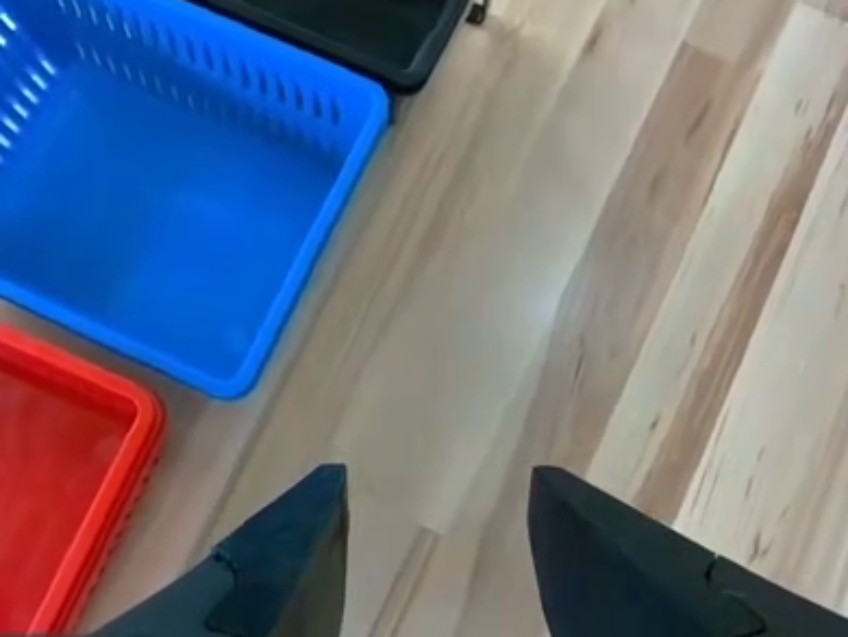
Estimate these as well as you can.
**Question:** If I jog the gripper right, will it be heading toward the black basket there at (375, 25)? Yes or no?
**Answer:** No.

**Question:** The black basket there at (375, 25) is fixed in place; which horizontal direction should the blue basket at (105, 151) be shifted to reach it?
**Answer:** Right.

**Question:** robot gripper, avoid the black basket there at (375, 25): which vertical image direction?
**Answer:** Down.

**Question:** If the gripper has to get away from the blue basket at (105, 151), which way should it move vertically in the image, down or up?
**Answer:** Down.

